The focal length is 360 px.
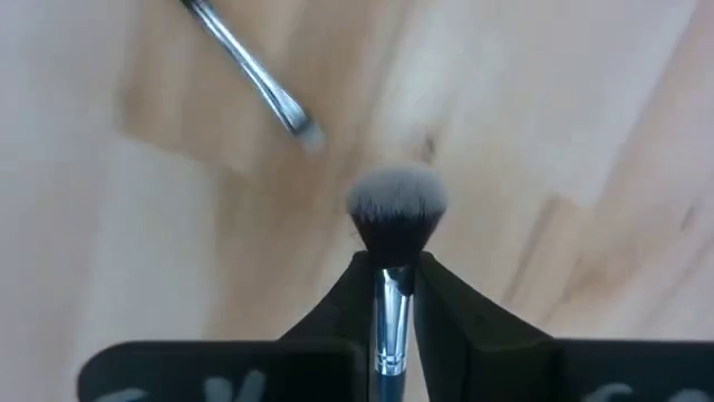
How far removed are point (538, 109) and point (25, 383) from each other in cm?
21.8

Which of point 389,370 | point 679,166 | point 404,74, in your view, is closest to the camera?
point 389,370

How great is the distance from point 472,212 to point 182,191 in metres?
0.106

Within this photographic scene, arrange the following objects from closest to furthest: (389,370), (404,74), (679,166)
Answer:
(389,370) → (404,74) → (679,166)

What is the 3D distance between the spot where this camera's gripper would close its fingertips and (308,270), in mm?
42

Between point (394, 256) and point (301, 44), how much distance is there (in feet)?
0.243

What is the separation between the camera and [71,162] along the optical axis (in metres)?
0.118

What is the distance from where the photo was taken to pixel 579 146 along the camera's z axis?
137mm

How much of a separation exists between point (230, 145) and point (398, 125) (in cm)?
5.8

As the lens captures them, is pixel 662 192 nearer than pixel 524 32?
No

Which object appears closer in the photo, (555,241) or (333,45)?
(333,45)

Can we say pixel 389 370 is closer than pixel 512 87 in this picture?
Yes

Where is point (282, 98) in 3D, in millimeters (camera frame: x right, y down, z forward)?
(-25, -35, 121)

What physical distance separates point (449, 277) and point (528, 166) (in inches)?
2.89

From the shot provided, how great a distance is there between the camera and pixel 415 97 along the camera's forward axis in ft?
0.412

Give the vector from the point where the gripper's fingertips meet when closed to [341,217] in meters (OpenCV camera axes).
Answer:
(-0.017, -0.013, 0.025)

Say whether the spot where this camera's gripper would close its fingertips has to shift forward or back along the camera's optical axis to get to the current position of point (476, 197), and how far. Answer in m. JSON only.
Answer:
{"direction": "forward", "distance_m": 0.029}

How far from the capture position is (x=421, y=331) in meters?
0.086

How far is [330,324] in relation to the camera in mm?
64

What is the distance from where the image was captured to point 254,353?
0.117ft

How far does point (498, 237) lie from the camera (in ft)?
0.470

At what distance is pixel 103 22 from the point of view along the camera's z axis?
0.358 feet

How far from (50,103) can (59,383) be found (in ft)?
0.347

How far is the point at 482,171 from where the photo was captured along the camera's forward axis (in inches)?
5.33

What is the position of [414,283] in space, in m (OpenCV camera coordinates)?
(0.014, 0.021, 0.092)

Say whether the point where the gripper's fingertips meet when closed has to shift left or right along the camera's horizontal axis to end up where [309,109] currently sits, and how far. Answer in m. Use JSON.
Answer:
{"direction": "left", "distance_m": 0.027}

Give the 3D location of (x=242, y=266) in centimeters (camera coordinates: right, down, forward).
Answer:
(-4.3, 2.4, 13.4)
